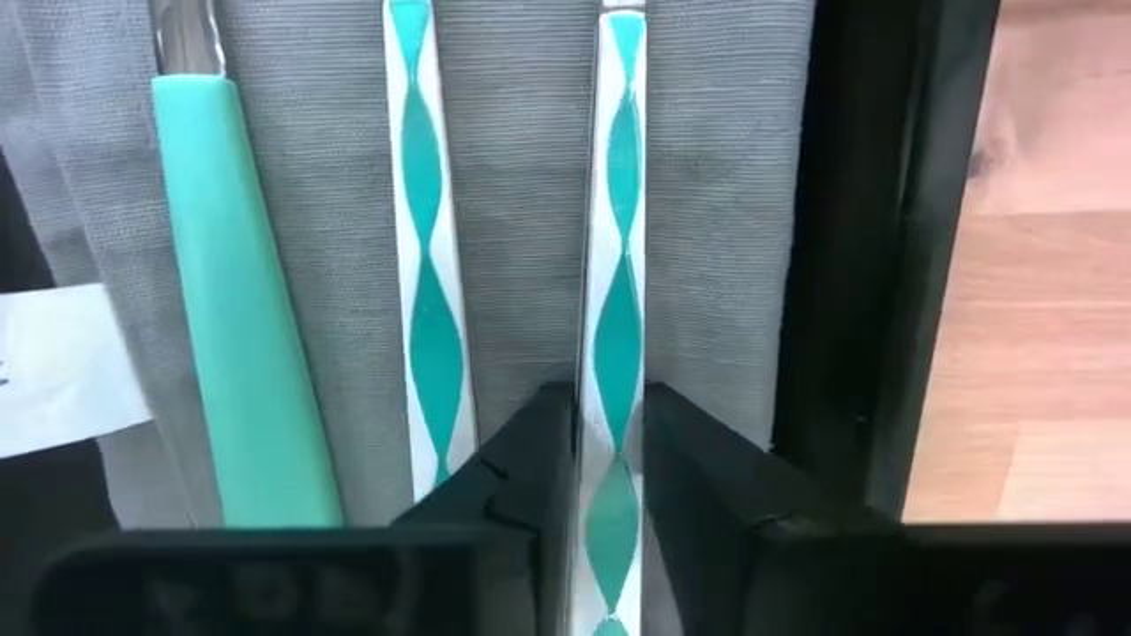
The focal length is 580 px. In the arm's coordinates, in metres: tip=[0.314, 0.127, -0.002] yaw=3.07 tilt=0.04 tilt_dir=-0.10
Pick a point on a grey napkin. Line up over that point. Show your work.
Grey napkin: pixel (318, 177)
Where the gripper would land: (616, 415)
Error right in the image ~ -0.051 m
Error up in the image ~ 0.043 m
Image right, in the arm's axes = (cos(yaw), sin(yaw)) = (cos(3.07), sin(3.07)) = (-0.997, 0.072)
Image up, in the arm's axes = (-sin(yaw), cos(yaw)) = (-0.072, -0.997)
Move = error right * image right + error up * image up = -0.051 * (-0.997, 0.072) + 0.043 * (-0.072, -0.997) = (0.048, -0.047) m
New position = tip + move = (0.314, 0.127) + (0.048, -0.047) = (0.362, 0.080) m
Distance to move = sqrt(0.048**2 + (-0.047)**2) = 0.067 m
Already lined up (within 0.02 m)? 0.067 >= 0.02, so no
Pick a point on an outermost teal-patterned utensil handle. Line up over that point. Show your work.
Outermost teal-patterned utensil handle: pixel (615, 265)
Where the gripper would land: (616, 415)
Error right in the image ~ -0.001 m
Error up in the image ~ 0.029 m
Image right, in the arm's axes = (cos(yaw), sin(yaw)) = (cos(3.07), sin(3.07)) = (-0.997, 0.072)
Image up, in the arm's axes = (-sin(yaw), cos(yaw)) = (-0.072, -0.997)
Move = error right * image right + error up * image up = -0.001 * (-0.997, 0.072) + 0.029 * (-0.072, -0.997) = (-0.001, -0.029) m
New position = tip + move = (0.314, 0.127) + (-0.001, -0.029) = (0.313, 0.098) m
Distance to move = sqrt((-0.001)**2 + (-0.029)**2) = 0.029 m
Already lined up (within 0.02 m)? 0.029 >= 0.02, so no
